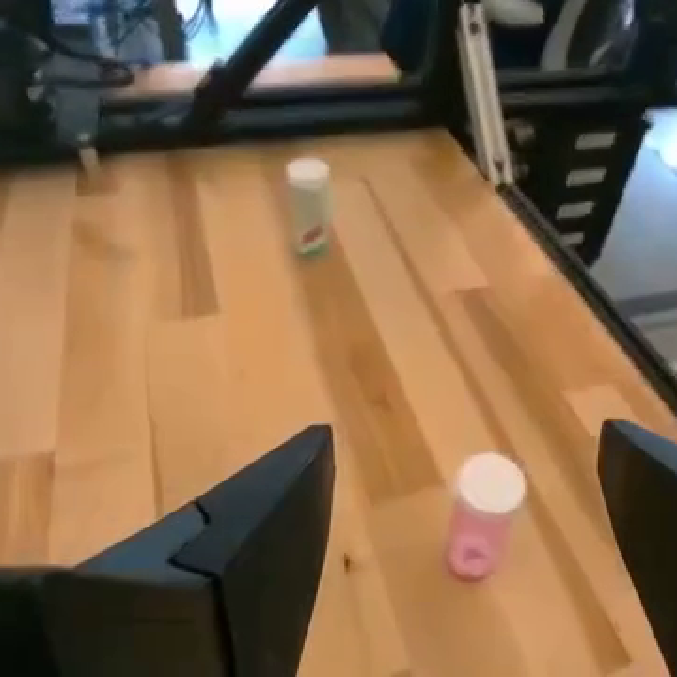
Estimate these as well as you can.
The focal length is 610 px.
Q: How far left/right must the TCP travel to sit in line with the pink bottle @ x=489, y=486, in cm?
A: 2.0 cm to the right or so.
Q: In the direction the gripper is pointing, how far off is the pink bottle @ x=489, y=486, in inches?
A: 4.1 in ahead.
